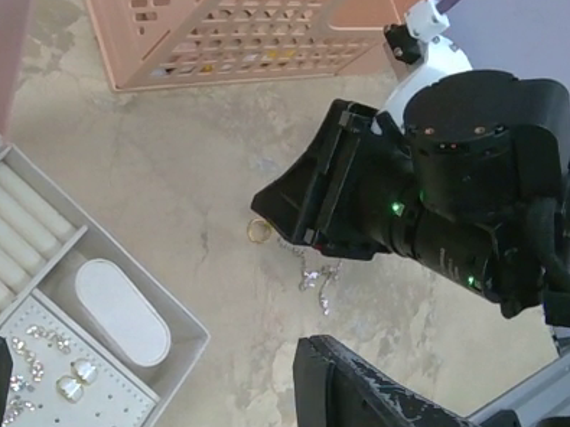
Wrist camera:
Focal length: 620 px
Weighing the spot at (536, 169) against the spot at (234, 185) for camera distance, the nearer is the spot at (536, 169).
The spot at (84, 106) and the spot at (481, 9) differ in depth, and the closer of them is the spot at (84, 106).
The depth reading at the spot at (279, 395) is 499 millimeters.
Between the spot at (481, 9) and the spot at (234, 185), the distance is 467 millimeters.
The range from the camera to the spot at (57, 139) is 438 millimeters.
